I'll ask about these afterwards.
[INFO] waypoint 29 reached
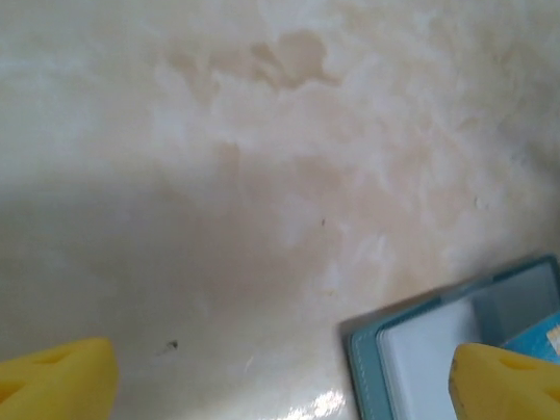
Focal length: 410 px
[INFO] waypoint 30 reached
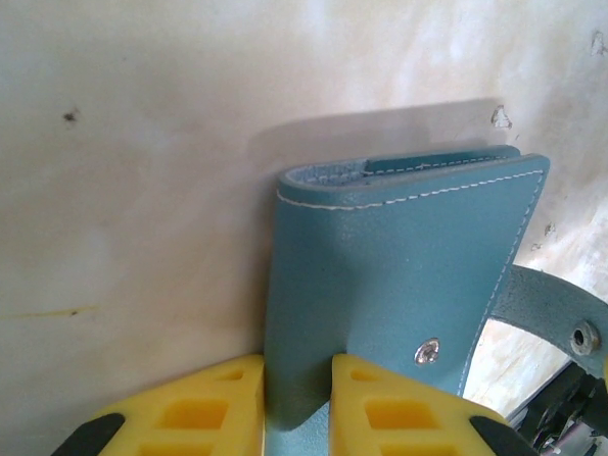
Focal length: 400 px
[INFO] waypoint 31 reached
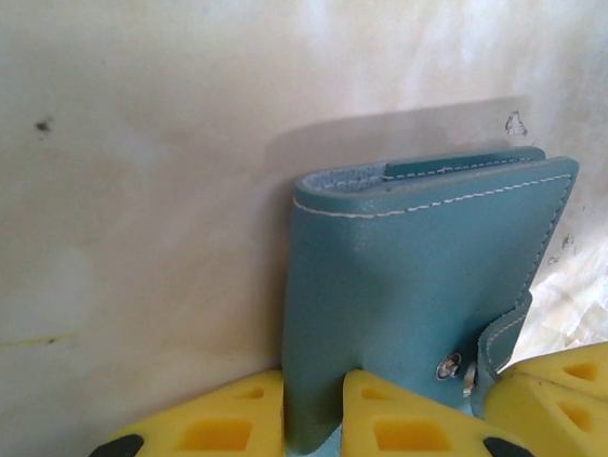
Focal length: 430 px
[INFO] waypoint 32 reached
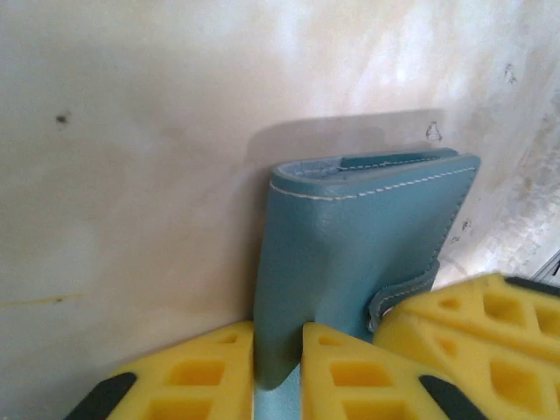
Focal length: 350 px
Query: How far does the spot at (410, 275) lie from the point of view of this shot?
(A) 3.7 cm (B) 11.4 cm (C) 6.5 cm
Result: B
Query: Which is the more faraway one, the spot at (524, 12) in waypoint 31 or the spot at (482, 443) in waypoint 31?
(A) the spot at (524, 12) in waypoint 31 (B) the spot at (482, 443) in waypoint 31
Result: A
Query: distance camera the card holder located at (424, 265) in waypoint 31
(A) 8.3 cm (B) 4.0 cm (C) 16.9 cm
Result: A
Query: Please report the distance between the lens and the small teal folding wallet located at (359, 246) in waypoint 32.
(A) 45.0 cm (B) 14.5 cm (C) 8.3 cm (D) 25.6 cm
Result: C
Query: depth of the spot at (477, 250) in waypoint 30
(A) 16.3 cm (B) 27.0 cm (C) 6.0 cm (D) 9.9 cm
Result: D
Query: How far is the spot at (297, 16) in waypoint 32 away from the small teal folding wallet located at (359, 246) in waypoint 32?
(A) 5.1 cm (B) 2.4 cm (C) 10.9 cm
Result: A
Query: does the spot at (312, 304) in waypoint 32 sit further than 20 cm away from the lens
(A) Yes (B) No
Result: B
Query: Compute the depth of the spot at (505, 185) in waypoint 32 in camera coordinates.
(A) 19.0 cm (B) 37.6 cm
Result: A
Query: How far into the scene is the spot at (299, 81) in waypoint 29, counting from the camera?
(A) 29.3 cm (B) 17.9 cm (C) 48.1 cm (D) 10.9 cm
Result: B
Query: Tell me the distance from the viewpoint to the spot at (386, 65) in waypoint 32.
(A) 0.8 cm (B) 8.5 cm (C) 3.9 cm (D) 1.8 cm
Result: B
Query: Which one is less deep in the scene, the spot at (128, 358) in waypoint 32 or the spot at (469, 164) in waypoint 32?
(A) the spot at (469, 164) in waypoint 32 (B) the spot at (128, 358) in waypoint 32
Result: B
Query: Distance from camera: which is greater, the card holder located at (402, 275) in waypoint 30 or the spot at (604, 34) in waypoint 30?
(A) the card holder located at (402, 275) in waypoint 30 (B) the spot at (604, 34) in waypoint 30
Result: B
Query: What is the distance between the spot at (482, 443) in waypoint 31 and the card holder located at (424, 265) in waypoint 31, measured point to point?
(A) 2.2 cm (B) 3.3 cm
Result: B
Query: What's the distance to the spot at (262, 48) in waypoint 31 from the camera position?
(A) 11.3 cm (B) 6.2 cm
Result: B
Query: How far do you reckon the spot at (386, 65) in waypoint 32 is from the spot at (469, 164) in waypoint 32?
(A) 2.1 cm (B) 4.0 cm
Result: B
